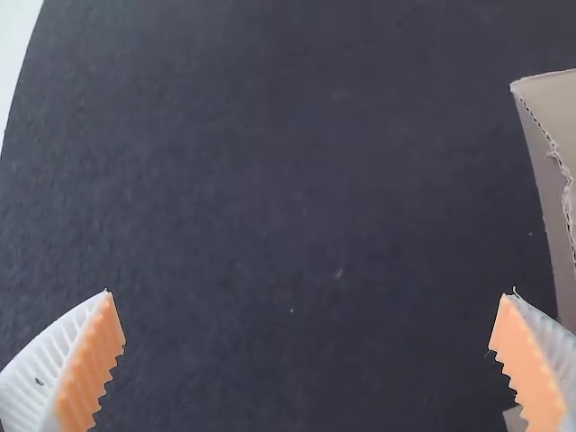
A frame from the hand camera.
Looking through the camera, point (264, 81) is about 39 centimeters away.
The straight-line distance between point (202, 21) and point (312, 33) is 11 centimeters.
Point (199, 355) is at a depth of 29 centimeters.
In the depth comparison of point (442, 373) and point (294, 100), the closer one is point (442, 373).
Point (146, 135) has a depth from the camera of 37 centimeters.
